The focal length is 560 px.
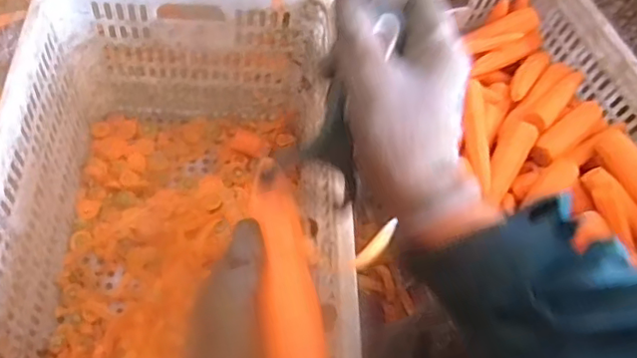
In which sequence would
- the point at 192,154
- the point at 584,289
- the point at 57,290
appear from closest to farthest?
1. the point at 584,289
2. the point at 57,290
3. the point at 192,154

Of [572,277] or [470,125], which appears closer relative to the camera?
[572,277]

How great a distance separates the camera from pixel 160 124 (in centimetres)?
103.2

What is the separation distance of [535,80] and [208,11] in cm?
53.1

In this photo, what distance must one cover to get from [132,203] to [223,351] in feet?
2.212

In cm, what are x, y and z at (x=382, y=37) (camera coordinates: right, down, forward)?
(3.2, -7.8, 32.2)

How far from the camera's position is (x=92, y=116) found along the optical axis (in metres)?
0.997

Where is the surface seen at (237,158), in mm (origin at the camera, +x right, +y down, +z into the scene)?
(-153, -37, 1003)

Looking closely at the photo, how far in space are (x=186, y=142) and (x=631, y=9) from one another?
0.816m

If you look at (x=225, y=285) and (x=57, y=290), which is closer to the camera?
(x=225, y=285)

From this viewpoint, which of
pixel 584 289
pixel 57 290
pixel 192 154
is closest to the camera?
pixel 584 289

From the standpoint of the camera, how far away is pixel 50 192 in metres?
0.802

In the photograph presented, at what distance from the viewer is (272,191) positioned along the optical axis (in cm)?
35.4

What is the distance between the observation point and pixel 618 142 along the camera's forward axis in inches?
33.95

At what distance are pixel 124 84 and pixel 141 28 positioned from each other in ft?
0.498

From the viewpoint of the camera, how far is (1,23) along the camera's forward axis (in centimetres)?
110.6

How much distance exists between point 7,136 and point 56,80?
0.645 feet

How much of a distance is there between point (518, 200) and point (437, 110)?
23.59 inches

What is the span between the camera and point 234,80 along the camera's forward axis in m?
0.968

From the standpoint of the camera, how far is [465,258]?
12.40 inches

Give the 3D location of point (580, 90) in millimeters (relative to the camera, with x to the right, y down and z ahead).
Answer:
(409, -142, 990)

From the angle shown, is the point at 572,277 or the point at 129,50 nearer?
the point at 572,277

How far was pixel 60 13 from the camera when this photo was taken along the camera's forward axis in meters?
0.778
